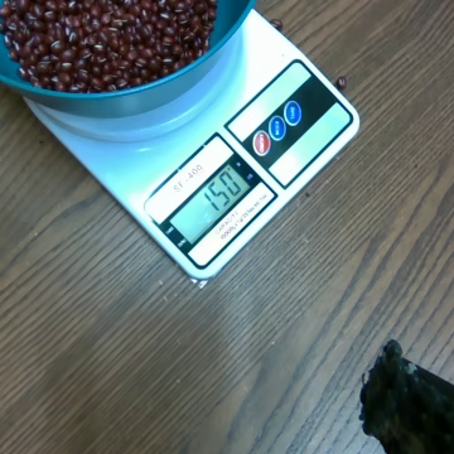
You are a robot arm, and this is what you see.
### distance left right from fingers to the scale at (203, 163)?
0.5 in right

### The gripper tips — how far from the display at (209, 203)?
6.6 in

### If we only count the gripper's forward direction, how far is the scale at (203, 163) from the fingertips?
6.9 in

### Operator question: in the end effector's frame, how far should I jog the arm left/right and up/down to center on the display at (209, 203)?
0.7 in right / 1.0 in down

